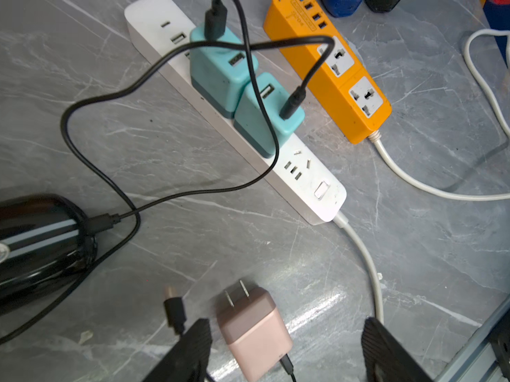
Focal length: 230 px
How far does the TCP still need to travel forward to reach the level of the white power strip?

Roughly 15.3 cm.

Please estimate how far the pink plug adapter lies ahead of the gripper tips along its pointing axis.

Roughly 4.6 cm.

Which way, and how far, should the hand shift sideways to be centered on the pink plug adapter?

2.6 cm left.

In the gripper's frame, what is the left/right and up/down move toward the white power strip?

9.9 cm left; 12.1 cm up.

